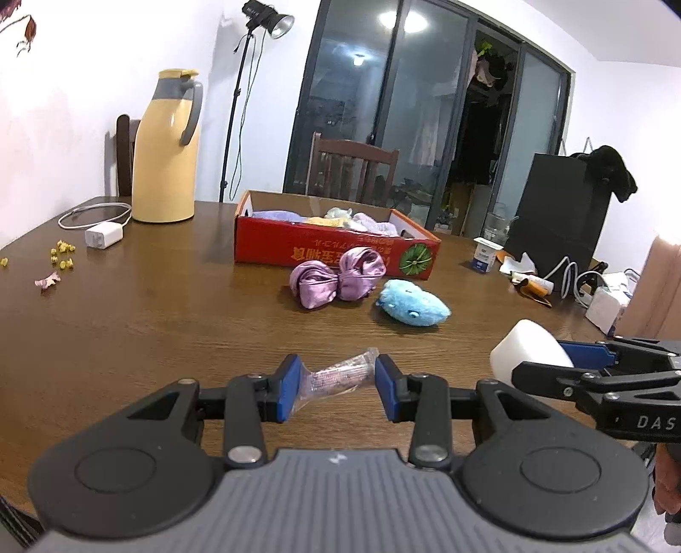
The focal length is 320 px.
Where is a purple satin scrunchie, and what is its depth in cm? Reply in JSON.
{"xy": [313, 281], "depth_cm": 37.3}
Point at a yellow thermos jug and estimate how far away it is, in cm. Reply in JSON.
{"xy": [166, 141], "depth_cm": 48.6}
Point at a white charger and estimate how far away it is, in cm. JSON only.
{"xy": [107, 233], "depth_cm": 40.5}
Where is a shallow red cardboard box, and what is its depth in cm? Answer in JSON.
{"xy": [261, 240], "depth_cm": 44.6}
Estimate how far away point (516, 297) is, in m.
0.559
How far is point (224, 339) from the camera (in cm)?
29.4
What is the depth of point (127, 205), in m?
0.619
